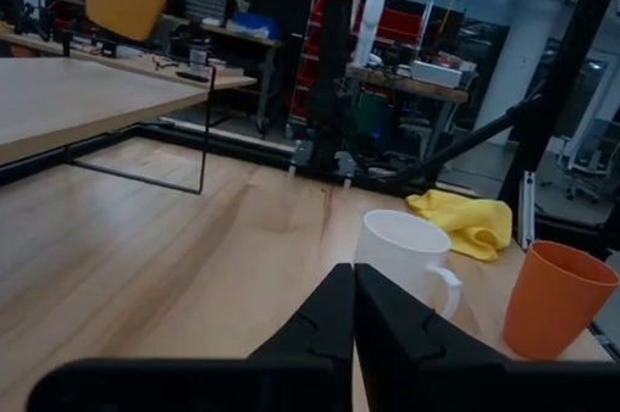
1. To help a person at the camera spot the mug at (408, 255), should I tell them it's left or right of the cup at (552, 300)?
left
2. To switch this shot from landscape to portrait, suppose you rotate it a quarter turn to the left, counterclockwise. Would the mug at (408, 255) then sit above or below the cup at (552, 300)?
below
